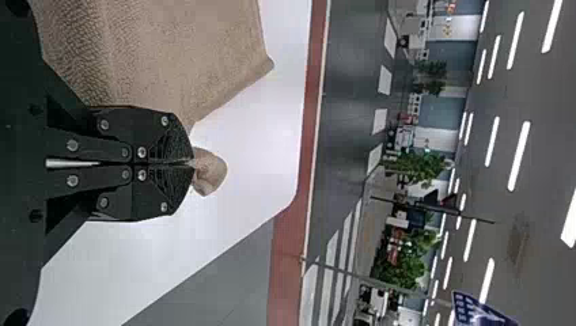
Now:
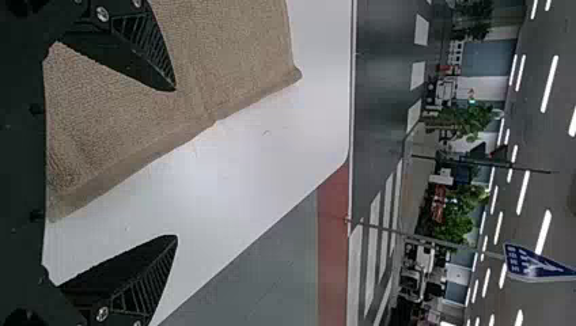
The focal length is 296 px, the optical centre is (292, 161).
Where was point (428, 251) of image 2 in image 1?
[382, 295]
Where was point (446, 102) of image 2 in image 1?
[404, 149]
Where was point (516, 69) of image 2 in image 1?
[465, 125]
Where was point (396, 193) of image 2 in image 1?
[353, 233]
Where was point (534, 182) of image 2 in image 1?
[480, 231]
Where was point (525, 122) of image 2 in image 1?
[471, 174]
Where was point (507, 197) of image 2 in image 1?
[456, 244]
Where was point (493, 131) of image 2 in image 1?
[445, 179]
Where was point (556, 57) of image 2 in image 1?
[497, 118]
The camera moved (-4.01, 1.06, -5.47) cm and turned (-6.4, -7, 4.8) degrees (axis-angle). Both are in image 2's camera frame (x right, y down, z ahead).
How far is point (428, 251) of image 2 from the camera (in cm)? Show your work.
Same point in image 1: (382, 295)
Lens distortion: small
Corrected for the turn = (382, 295) rotated by (6.4, 7, -4.8) degrees = (428, 253)
Parallax in y = 253 − 251 = 2 px, too small to triangulate
Depth ≈ 731.4 cm
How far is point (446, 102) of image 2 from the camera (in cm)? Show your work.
Same point in image 1: (404, 149)
Lens distortion: small
Corrected for the turn = (404, 149) rotated by (6.4, 7, -4.8) degrees = (446, 102)
Parallax in x = 446 − 446 = 0 px, too small to triangulate
Depth ≈ 869.3 cm
